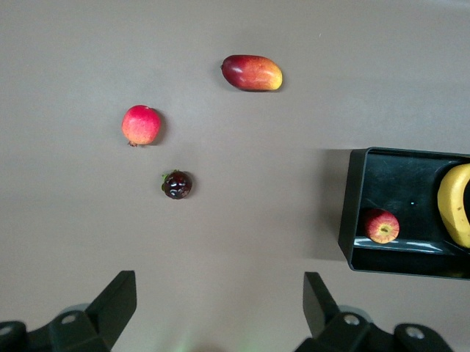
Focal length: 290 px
The apple lies at roughly 0.568 m from the camera.
The span of the apple from edge to edge is 0.067 m.
Looking through the camera, the box is about 0.566 m away.
